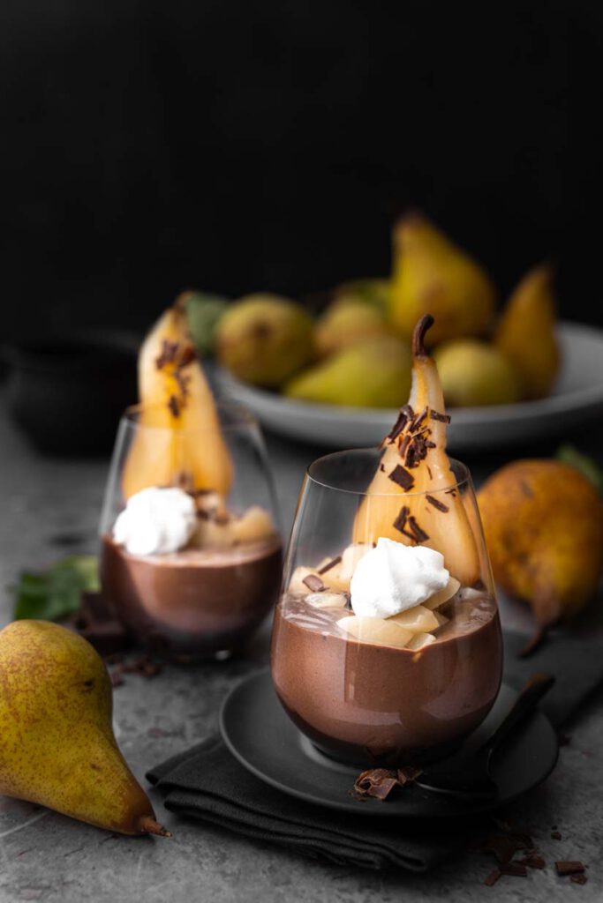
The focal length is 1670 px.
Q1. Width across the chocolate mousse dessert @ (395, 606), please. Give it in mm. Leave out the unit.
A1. 80

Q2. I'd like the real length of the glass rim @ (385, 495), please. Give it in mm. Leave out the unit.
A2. 64

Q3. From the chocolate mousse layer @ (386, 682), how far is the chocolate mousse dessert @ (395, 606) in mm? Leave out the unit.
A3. 31

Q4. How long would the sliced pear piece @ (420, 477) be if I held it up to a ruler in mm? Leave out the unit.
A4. 101

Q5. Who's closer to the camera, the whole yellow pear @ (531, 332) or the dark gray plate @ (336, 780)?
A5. dark gray plate

